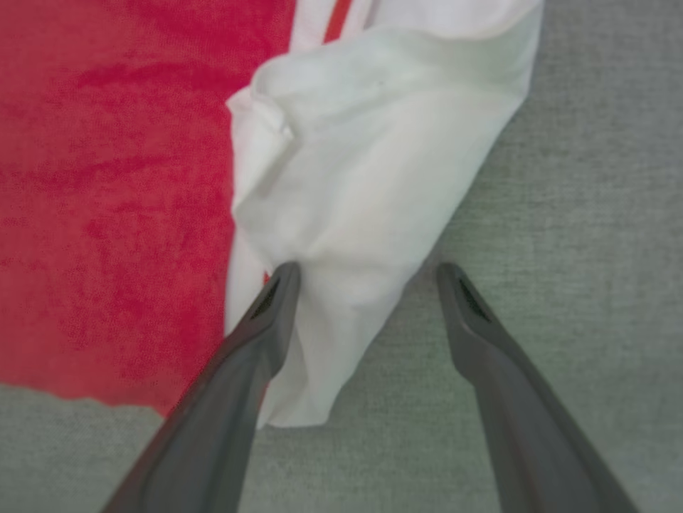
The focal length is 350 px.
1. depth from camera for the surface at x=472, y=415
11.0 cm
2. The surface at x=290, y=65 is how far from the camera?
8.8 cm
3. Given the surface at x=96, y=75 and the surface at x=223, y=380, return the one farther from the camera.
the surface at x=96, y=75
4. Camera distance of the surface at x=535, y=402?
6.3 cm
5. What distance separates the surface at x=493, y=120 from the camera?
9.2 cm
